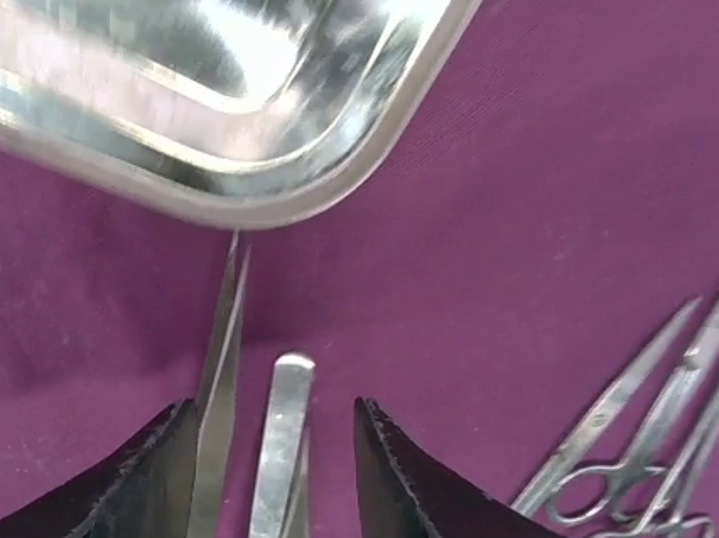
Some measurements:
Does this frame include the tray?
yes

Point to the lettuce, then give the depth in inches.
no lettuce visible

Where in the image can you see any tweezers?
column 277, row 479

